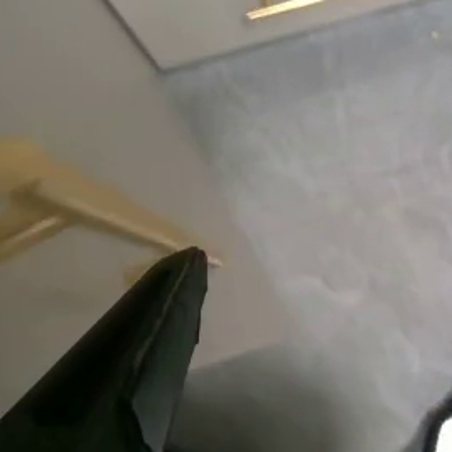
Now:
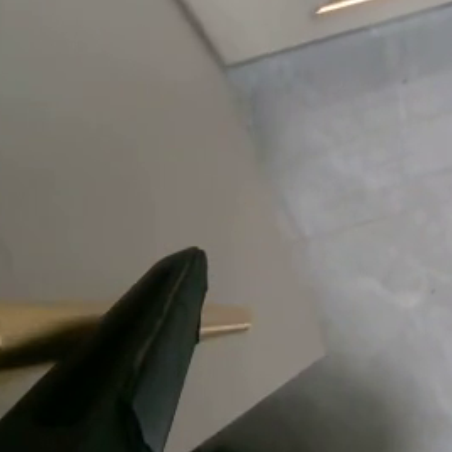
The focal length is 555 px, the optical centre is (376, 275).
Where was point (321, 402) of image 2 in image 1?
[265, 400]
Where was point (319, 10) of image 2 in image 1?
[251, 16]
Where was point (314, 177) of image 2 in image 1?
[254, 180]
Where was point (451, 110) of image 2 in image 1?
[386, 113]
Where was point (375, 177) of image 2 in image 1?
[314, 179]
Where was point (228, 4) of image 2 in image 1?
[157, 9]
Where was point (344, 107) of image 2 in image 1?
[283, 110]
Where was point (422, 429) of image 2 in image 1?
[366, 423]
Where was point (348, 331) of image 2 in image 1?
[291, 329]
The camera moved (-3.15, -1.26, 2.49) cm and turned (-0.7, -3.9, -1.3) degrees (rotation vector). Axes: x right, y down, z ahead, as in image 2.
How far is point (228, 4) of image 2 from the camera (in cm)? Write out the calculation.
Same point in image 1: (157, 9)
Lens distortion: small
Without the rotation = (157, 9) rotated by (0.7, 3.9, 1.3) degrees = (204, 3)
Shift in x = 204 - 228 = -24 px
Pixels from centre = 204 - 376 = -172 px
Depth = (focal length * move right - pixels from centre * move ahead) / shift = (555 * (-3.15) - (-172) * 2.49) / (-24) = (-1748.25 - (-428.28)) / (-24) = -1319.97 / (-24) = 55.0 cm
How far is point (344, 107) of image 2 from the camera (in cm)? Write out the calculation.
Same point in image 1: (283, 110)
Lens distortion: small
Without the rotation = (283, 110) rotated by (0.7, 3.9, 1.3) degrees = (325, 102)
Shift in x = 325 - 344 = -19 px
Pixels from centre = 325 - 376 = -51 px
Depth = (focal length * move right - pixels from centre * move ahead) / shift = (555 * (-3.15) - (-51) * 2.49) / (-19) = (-1748.25 - (-126.99)) / (-19) = -1621.26 / (-19) = 85.3 cm
